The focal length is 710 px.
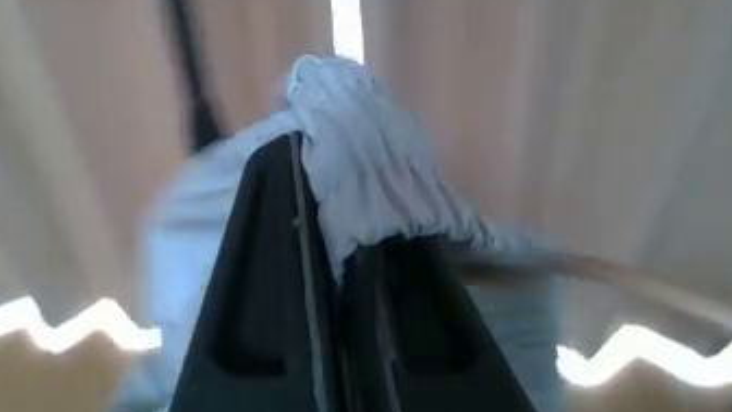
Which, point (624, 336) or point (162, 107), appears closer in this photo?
point (162, 107)

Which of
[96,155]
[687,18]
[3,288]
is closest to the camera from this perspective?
[687,18]

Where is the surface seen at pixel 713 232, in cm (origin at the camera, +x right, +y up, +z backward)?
(45.0, -3.3, -101.0)

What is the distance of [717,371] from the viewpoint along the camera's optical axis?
4.078ft

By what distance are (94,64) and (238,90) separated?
187 mm

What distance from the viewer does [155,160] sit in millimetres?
1008

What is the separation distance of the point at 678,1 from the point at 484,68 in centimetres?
20.0

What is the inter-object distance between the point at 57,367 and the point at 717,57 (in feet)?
3.894

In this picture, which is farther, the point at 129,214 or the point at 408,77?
the point at 129,214

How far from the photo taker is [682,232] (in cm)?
101.1

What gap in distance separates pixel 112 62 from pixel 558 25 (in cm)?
53.0

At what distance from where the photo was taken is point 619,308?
113.6cm

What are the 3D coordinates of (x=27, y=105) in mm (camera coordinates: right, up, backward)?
(-467, 139, -924)

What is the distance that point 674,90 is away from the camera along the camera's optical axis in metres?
0.839

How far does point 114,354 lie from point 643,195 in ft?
3.166

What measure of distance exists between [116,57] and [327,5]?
0.290 meters

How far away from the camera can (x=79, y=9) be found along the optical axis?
808mm

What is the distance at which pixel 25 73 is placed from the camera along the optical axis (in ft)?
2.882

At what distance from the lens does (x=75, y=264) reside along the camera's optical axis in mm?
1203

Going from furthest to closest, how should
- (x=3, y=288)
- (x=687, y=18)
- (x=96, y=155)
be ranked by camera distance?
1. (x=3, y=288)
2. (x=96, y=155)
3. (x=687, y=18)

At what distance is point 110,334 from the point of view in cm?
136.1

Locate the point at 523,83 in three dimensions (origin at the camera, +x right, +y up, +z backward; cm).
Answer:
(17.4, 14.0, -83.8)
